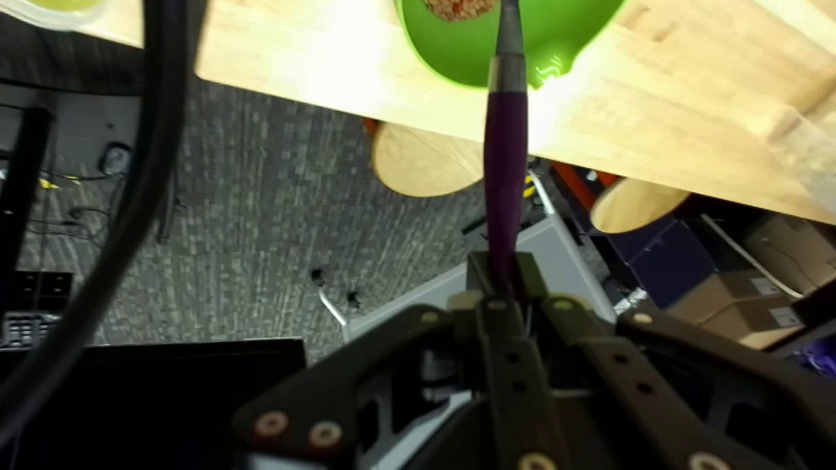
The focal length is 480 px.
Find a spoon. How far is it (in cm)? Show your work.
Location: (506, 170)
Edge pixels: (483, 147), (527, 148)
Size in the image = sqrt((527 - 483)^2 + (148 - 147)^2) = 44 px
Real size: about 1.4 cm
Distance from the camera = focal length * real size / size in the image = 480 * 1.4 / 44 = 15.3 cm
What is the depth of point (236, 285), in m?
2.300
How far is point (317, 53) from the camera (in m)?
0.426
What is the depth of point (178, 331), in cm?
249.6
